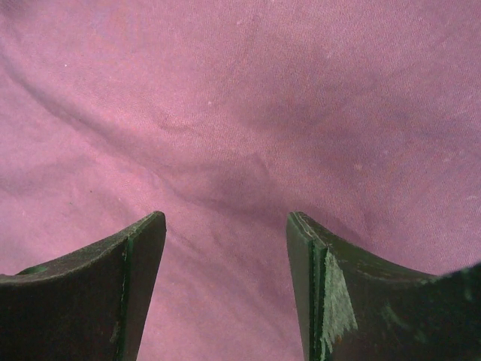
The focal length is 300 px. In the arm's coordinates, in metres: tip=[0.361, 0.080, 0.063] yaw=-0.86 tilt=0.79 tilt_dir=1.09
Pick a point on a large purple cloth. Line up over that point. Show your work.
Large purple cloth: pixel (224, 116)
Spot straight below the gripper: (250, 199)
Error right in the image ≈ -0.017 m
Error up in the image ≈ 0.052 m
Image right, in the arm's axes = (cos(yaw), sin(yaw)) = (cos(-0.86), sin(-0.86)) = (0.652, -0.758)
Image up, in the arm's axes = (-sin(yaw), cos(yaw)) = (0.758, 0.652)
Move = error right × image right + error up × image up = -0.017 × (0.652, -0.758) + 0.052 × (0.758, 0.652) = (0.028, 0.047) m
New position = tip + move = (0.361, 0.080) + (0.028, 0.047) = (0.389, 0.127) m
Distance to move = √(0.028² + 0.047²) = 0.055 m
Already lined up (within 0.02 m)? 0.055 ≥ 0.02, so no
